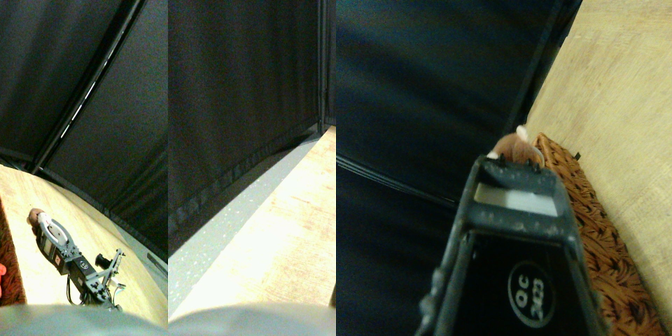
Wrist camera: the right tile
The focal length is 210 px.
- farthest of pixel (661, 299) and pixel (516, 101): Pixel (516, 101).
- pixel (469, 111) depth value: 20.2 inches.
- pixel (353, 33) camera depth: 15.9 inches.
- pixel (465, 75) range from camera: 18.6 inches.
- pixel (453, 98) observed depth: 19.4 inches.
- real distance pixel (465, 75) to pixel (353, 33): 8.4 inches.
